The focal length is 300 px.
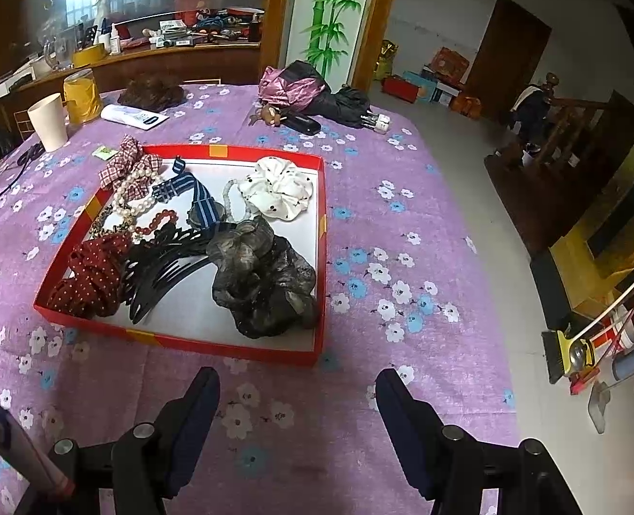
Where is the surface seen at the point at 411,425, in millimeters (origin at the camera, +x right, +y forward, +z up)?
(29, 73, -48)

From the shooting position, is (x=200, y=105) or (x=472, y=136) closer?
(x=200, y=105)

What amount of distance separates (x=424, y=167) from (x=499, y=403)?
15.04 inches

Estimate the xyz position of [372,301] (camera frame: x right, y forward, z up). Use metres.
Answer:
(0.053, 0.277, -0.042)

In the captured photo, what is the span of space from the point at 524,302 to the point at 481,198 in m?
0.903

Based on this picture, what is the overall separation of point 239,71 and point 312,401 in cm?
81.3

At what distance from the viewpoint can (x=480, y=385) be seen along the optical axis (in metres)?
0.234

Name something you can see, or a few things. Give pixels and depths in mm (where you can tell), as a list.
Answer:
- white scrunchie (279, 190): 307 mm
- dark gauzy scrunchie (262, 281): 216 mm
- pearl necklace (132, 194)
- red tray (226, 345): 205 mm
- red dotted scrunchie (93, 276): 205 mm

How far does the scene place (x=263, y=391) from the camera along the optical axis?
0.205m

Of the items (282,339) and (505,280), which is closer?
(282,339)

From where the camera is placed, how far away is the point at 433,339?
0.851 feet

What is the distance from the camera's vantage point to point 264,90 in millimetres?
487

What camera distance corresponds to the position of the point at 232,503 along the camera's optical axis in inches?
5.74

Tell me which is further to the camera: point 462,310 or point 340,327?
point 462,310

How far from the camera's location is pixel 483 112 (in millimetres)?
3477

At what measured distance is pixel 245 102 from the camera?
0.521 meters

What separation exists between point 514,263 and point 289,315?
1.867 meters

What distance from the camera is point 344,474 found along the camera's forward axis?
173mm
